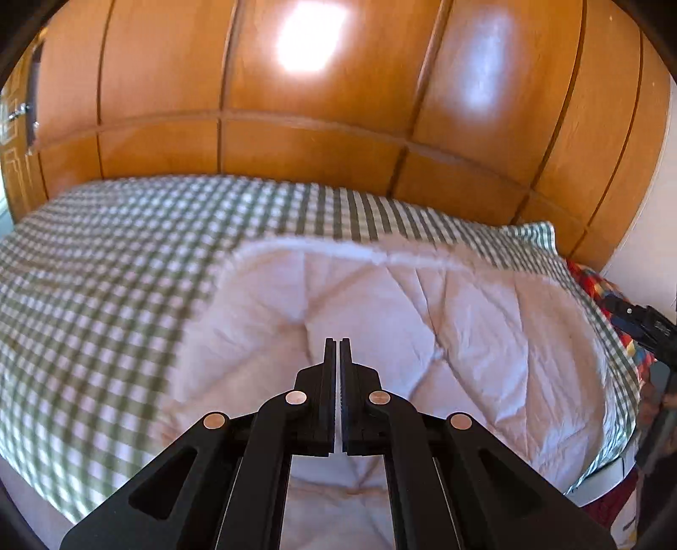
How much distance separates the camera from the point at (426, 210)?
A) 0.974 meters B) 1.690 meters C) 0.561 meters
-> C)
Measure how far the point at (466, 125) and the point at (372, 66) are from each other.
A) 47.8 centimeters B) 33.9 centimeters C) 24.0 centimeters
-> C)
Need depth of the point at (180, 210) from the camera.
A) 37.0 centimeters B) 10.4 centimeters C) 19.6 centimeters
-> A)
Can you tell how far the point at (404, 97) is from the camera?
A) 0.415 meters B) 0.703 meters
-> A)
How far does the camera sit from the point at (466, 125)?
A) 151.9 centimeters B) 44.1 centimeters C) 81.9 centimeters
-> B)
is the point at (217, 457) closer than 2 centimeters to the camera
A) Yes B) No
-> B)
